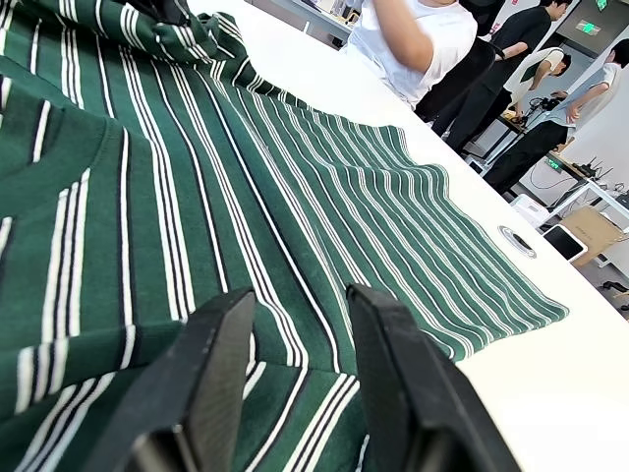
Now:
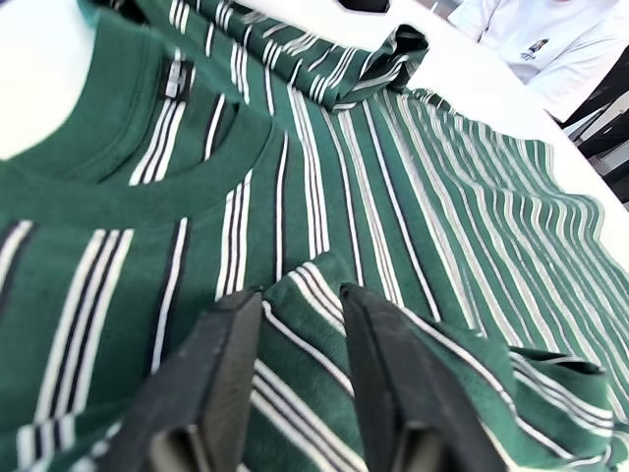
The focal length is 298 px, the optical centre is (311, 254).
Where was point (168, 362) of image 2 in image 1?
on the gripper
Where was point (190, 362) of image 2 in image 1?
on the gripper
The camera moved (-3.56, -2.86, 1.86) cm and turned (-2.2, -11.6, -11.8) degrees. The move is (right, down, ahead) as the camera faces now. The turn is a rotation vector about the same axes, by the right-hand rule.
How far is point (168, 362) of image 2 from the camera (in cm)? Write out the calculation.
In image 1: it moves with the camera, so can't triangulate
Depth by eye ≈ 6.5 cm
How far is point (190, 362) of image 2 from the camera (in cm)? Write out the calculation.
In image 1: it moves with the camera, so can't triangulate
Depth by eye ≈ 6.4 cm
